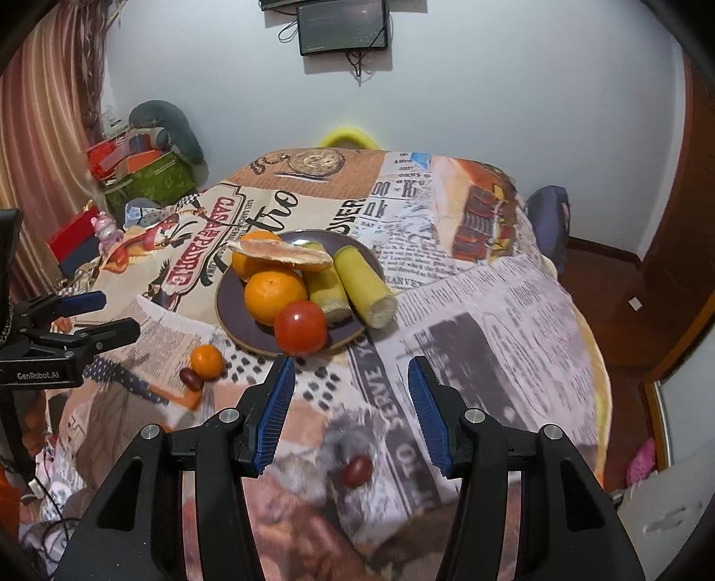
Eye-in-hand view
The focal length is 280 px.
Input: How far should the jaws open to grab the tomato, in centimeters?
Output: 4.6 cm.
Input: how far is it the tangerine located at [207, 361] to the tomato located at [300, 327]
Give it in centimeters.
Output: 10.1 cm.
